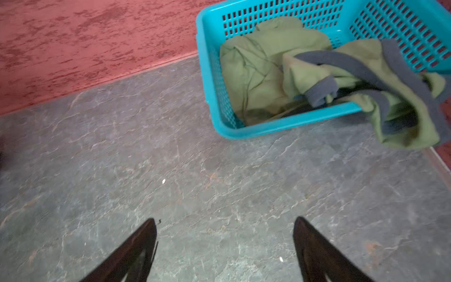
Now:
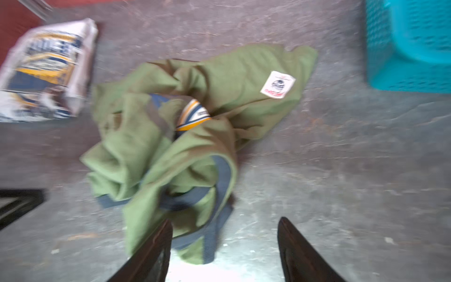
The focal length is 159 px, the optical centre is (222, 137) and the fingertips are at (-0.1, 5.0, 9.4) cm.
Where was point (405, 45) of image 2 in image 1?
[220, 132]
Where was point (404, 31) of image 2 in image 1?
[218, 121]
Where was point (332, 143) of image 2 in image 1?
[226, 191]
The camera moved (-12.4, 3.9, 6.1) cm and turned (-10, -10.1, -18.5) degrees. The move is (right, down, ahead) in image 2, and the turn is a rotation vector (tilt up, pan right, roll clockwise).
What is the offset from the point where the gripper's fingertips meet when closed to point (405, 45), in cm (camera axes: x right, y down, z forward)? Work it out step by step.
In image 1: (220, 132)
Lens distortion: small
Corrected for the turn = (220, 132) rotated by (10, 10.1, 18.5) degrees = (254, 108)
Parallax in x = 254 - 405 = -151 px
Pixels from centre = 254 - 222 = 32 px
Depth = (focal length × move right - pixels from centre × move ahead) / parallax = (159 × (-12.4) - 32 × 6.1) / (-151) = (-1971.6 - 195.2) / (-151) = -2166.8 / (-151) = 14.3 cm
Right of the camera ≈ 16.5 cm
Down from the camera ≈ -7.8 cm
From the fingertips = (right, down, depth) - fingertips = (16.5, -7.8, 14.3) - (-0.1, 5.0, 9.4) = (16.6, -12.8, 4.9) cm
Between the fingers? no
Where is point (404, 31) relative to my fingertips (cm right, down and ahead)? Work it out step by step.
In image 1: (218, 121)
Lens distortion: small
Corrected for the turn = (218, 121) rotated by (10, 10.1, 18.5) degrees = (256, 96)
Parallax in x = 256 - 404 = -148 px
Pixels from centre = 256 - 222 = 34 px
Depth = (focal length × move right - pixels from centre × move ahead) / parallax = (159 × (-12.4) - 34 × 6.1) / (-148) = (-1971.6 - 207.4) / (-148) = -2179 / (-148) = 14.7 cm
Right of the camera ≈ 16.9 cm
Down from the camera ≈ -9.2 cm
From the fingertips = (right, down, depth) - fingertips = (16.9, -9.2, 14.7) - (-0.1, 5.0, 9.4) = (17.0, -14.2, 5.3) cm
Between the fingers? no
